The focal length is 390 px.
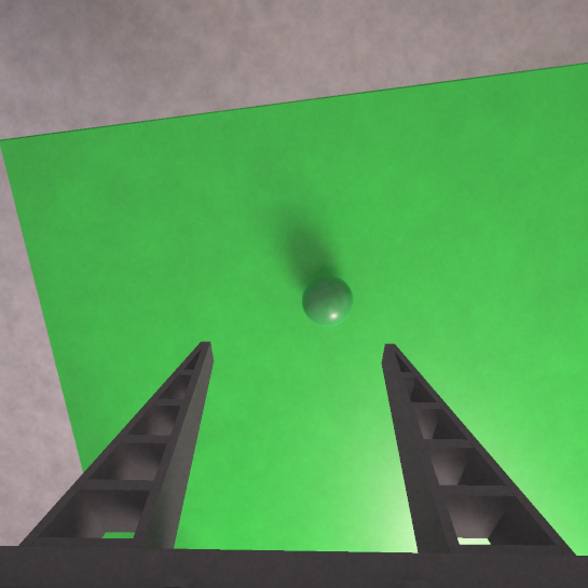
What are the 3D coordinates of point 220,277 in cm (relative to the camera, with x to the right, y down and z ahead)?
(-8.6, -1.9, 46.0)

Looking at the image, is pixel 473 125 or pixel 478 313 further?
pixel 478 313

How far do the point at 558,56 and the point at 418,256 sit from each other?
945 mm

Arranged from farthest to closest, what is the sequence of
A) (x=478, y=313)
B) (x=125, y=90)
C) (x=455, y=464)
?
(x=125, y=90)
(x=478, y=313)
(x=455, y=464)

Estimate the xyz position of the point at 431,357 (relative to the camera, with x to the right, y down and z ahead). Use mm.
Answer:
(165, 76, 470)

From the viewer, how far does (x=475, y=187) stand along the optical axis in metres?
0.425

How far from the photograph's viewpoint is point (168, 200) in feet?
1.452

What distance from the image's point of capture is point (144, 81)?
104.5cm

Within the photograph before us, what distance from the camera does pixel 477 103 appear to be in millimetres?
407

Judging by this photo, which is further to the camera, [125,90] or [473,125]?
[125,90]

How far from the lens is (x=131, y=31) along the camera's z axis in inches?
40.14

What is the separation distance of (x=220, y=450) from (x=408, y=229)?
14.25 inches

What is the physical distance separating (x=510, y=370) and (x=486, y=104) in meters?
0.302

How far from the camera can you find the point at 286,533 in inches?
21.00

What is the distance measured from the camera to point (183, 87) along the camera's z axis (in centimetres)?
104.4

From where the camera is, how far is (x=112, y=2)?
1.006 metres

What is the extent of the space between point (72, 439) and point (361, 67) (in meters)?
1.429
